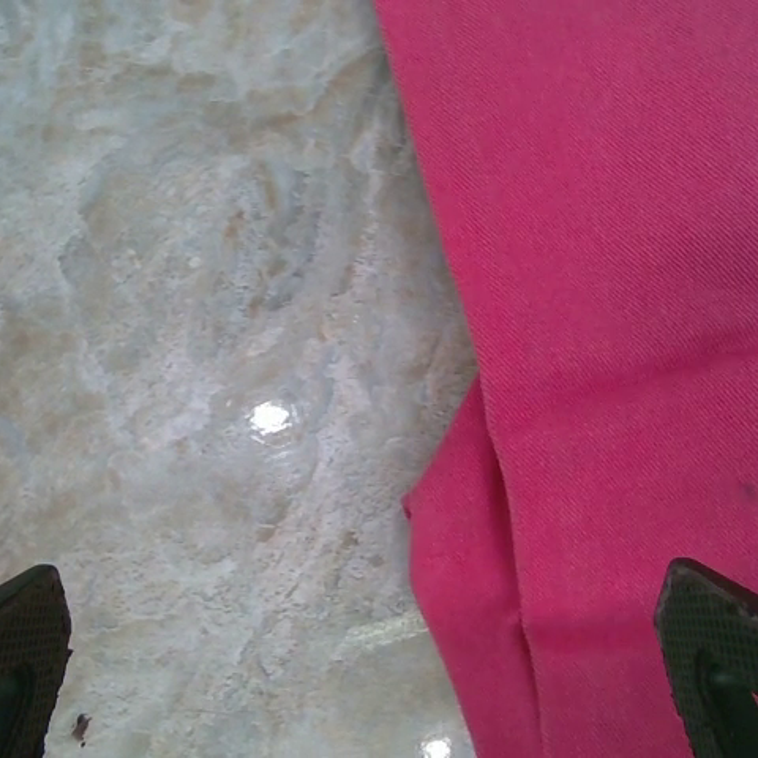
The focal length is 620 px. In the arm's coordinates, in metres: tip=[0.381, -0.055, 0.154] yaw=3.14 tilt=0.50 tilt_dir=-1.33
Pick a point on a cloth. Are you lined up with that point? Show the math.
Cloth: at (640, 169)
Going straight down, the gripper lands at: (412, 479)
Error right in the picture ≈ 0.080 m
Error up in the picture ≈ 0.106 m
Picture right, in the arm's axes = (cos(yaw), sin(yaw)) = (cos(3.14), sin(3.14)) = (-1.000, 0.002)
Picture up, in the arm's axes = (-sin(yaw), cos(yaw)) = (-0.002, -1.000)
Move = error right × picture right + error up × picture up = 0.080 × (-1.000, 0.002) + 0.106 × (-0.002, -1.000) = (-0.080, -0.106) m
New position = tip + move = (0.381, -0.055) + (-0.080, -0.106) = (0.301, -0.161) m
Distance to move = √((-0.080)² + (-0.106)²) = 0.133 m
Lined up (within 0.02 m)? 0.133 ≥ 0.02, so no
